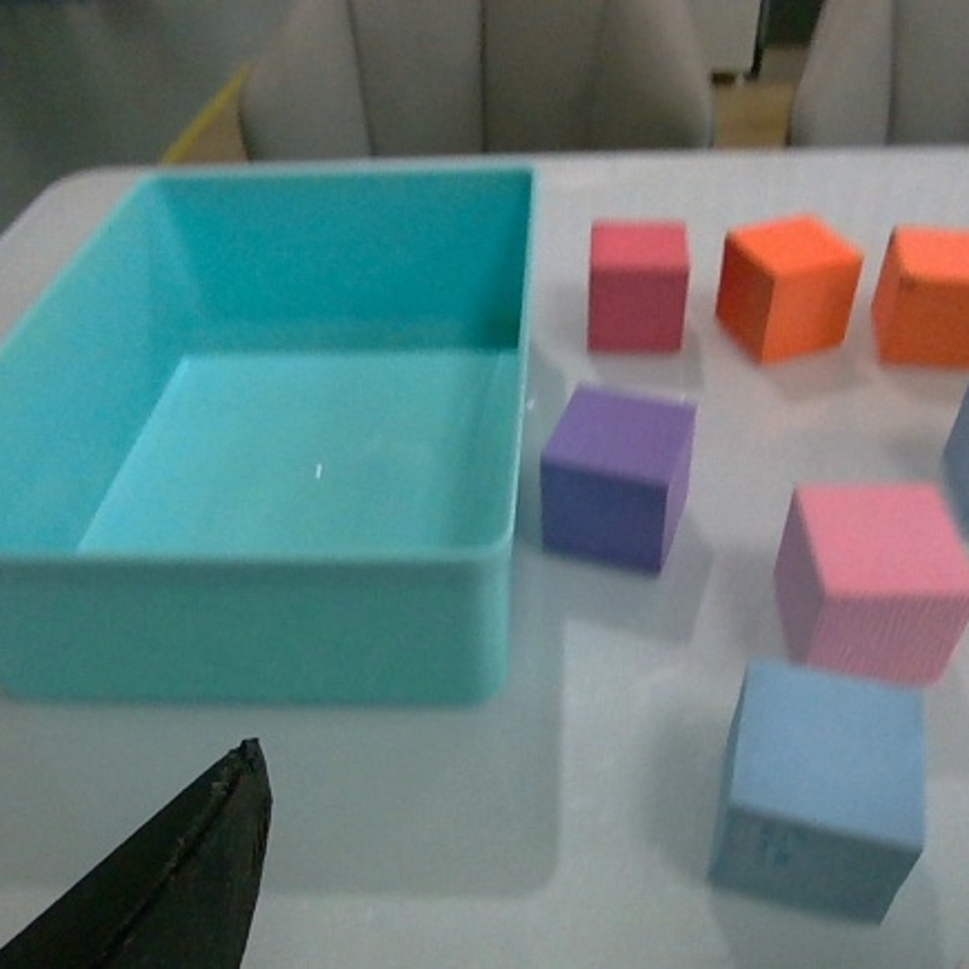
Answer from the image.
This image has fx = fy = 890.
* **fingertip-to-block at (823, 765) lateral offset (inches):** right 3.4
* **tool tip to the block at (823, 765) along axis (inches):** 5.1
* **wrist frame vert delta from the gripper's centerline to the block at (823, 765) (inches):** down 5.1
